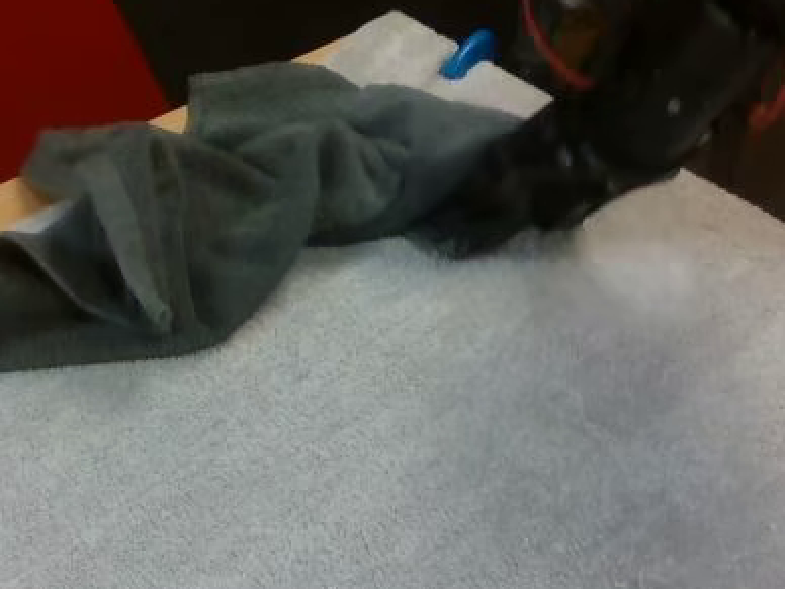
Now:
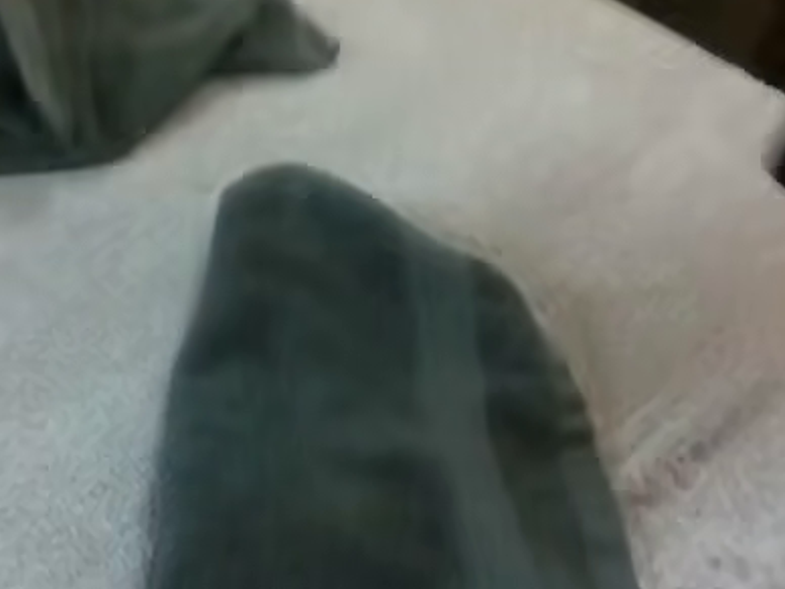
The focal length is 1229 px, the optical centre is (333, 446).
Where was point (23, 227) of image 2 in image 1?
[120, 417]
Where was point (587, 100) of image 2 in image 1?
[688, 287]
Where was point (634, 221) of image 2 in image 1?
[743, 416]
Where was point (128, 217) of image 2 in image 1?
[225, 407]
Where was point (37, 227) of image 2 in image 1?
[134, 417]
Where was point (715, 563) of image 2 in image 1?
out of view
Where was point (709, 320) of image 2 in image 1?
out of view
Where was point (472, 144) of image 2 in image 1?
[572, 333]
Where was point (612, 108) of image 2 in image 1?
[714, 296]
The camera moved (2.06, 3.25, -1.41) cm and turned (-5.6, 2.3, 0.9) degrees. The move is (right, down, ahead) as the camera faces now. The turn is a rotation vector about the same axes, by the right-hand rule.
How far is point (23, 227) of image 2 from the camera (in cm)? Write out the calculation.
Same point in image 1: (120, 417)
Lens distortion: small
Corrected for the turn = (120, 417) rotated by (5.6, -2.3, -0.9) degrees = (66, 299)
Parallax in y = 299 − 227 = 72 px
Pixels from centre = 299 − 446 = -147 px
Depth = (focal length × move down − pixels from centre × move ahead) ÷ parallax = (1229 × 3.25 − (-147) × (-1.41)) ÷ 72 = (3994.25 − 207.27) ÷ 72 = 3786.98 ÷ 72 = 52.6 cm
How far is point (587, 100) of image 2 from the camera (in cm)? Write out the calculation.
Same point in image 1: (688, 287)
Lens distortion: small
Corrected for the turn = (688, 287) rotated by (5.6, -2.3, -0.9) degrees = (637, 160)
Parallax in y = 160 − 100 = 60 px
Pixels from centre = 160 − 446 = -286 px
Depth = (focal length × move down − pixels from centre × move ahead) ÷ parallax = (1229 × 3.25 − (-286) × (-1.41)) ÷ 60 = (3994.25 − 403.26) ÷ 60 = 3590.99 ÷ 60 = 59.8 cm
